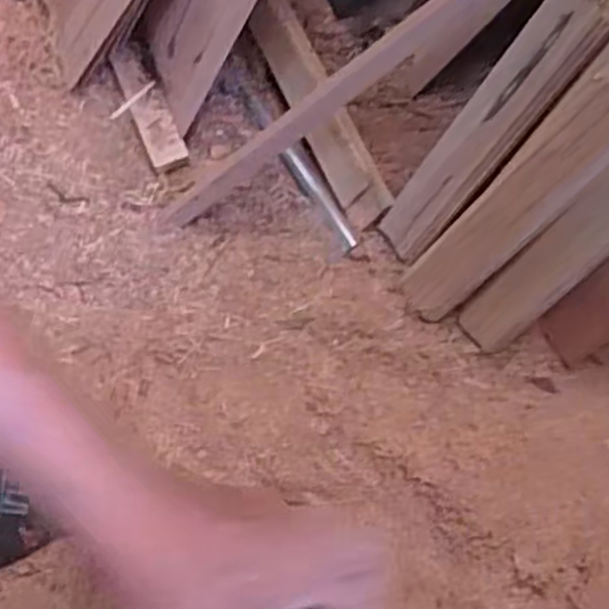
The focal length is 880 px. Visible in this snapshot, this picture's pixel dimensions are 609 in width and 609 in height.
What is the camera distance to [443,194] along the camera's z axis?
1158 millimetres

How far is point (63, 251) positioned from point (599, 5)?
768 millimetres

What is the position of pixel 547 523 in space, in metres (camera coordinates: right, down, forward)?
(0.317, 0.286, 1.150)

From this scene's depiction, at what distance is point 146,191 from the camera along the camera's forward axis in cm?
129.7

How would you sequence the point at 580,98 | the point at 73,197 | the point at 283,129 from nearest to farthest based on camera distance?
the point at 580,98 < the point at 283,129 < the point at 73,197

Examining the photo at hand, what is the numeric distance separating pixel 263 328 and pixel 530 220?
411 mm

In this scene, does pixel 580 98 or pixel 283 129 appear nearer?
pixel 580 98

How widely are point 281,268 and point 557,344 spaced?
39.8 cm

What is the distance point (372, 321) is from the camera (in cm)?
122.3

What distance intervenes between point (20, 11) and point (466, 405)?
0.925 m

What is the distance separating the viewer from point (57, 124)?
4.410ft

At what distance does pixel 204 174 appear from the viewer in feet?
4.237

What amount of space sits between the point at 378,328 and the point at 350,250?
135 mm

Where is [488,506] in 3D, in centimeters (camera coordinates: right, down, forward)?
(23.5, 25.7, 112.3)

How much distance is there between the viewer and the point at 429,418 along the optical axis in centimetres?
118.8

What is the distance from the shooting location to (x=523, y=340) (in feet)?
3.948

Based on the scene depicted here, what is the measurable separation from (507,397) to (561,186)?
375mm

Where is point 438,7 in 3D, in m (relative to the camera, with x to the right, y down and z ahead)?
(0.155, -0.344, 1.024)

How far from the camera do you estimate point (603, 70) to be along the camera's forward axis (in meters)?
0.895

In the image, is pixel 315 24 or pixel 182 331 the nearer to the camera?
pixel 182 331

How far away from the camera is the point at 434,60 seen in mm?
1261

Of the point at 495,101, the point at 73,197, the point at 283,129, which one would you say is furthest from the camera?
the point at 73,197

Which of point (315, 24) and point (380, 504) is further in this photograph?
point (315, 24)
